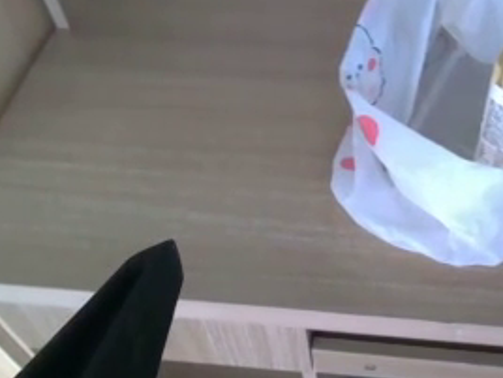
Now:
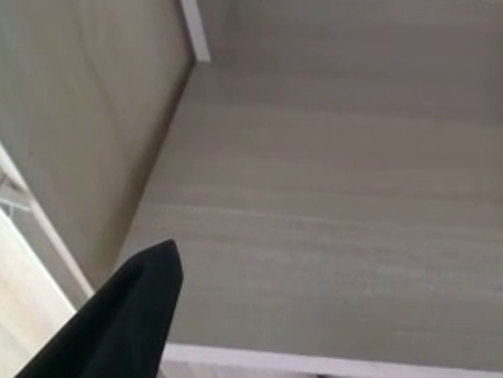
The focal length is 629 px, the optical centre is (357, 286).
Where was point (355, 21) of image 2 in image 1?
out of view
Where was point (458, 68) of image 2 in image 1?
[307, 35]
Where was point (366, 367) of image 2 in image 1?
hidden
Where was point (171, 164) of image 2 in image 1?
[13, 122]
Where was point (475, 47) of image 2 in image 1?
[327, 16]
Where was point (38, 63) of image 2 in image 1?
out of view
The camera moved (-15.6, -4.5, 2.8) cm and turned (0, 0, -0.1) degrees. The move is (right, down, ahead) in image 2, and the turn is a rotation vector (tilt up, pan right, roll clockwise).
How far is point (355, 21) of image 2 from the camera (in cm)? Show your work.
In image 1: out of view, so can't triangulate
Depth by eye ≈ 67.7 cm
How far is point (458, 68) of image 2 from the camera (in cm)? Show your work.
In image 1: (307, 35)
Lens distortion: small
Without the rotation = (307, 35) rotated by (0, 0, 0.1) degrees = (307, 35)
Parallax in x = 307 − 458 = -151 px
Pixels from centre = 307 − 357 = -50 px
Depth = (focal length × move right − pixels from centre × move ahead) / parallax = (629 × (-15.6) − (-50) × 2.8) / (-151) = (-9812.4 − (-140)) / (-151) = -9672.4 / (-151) = 64.1 cm
